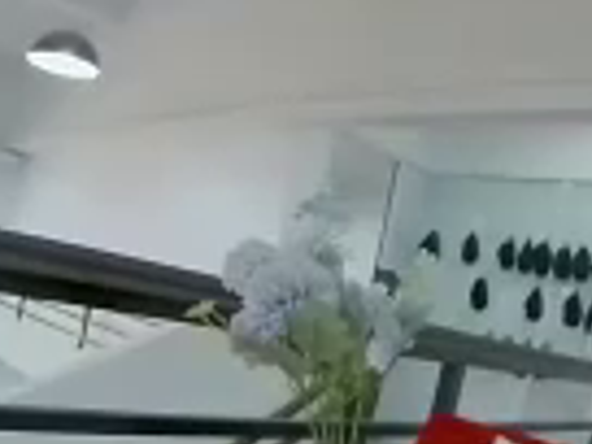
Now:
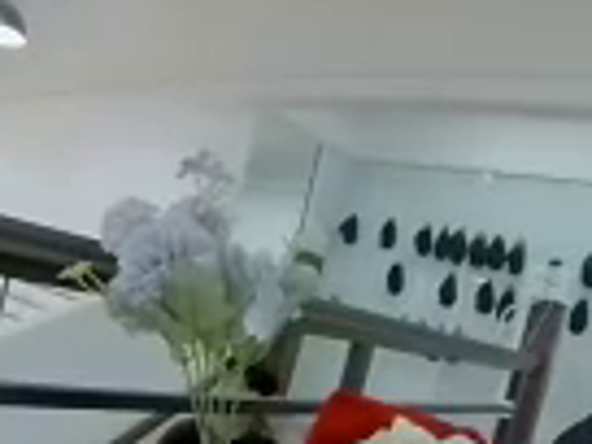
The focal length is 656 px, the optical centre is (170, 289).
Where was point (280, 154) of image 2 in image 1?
[357, 173]
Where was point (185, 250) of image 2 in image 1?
[308, 289]
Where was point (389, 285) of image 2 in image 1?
[472, 300]
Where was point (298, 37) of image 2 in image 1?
[369, 55]
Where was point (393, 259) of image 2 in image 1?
[476, 273]
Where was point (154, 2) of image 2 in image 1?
[224, 27]
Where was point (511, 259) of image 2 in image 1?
out of view
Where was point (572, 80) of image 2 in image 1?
out of view
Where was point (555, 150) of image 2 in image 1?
out of view
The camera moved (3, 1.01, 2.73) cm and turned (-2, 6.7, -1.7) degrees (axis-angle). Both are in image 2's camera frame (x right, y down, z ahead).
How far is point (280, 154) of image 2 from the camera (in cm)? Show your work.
Same point in image 1: (357, 173)
Lens distortion: small
Corrected for the turn = (357, 173) rotated by (2, -6.7, 1.7) degrees = (281, 157)
Parallax in y = 157 - 154 = 3 px, too small to triangulate
Depth ≈ 509.0 cm
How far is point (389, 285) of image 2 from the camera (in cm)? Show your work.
Same point in image 1: (472, 300)
Lens distortion: too large to triangulate
Depth ≈ 505.8 cm
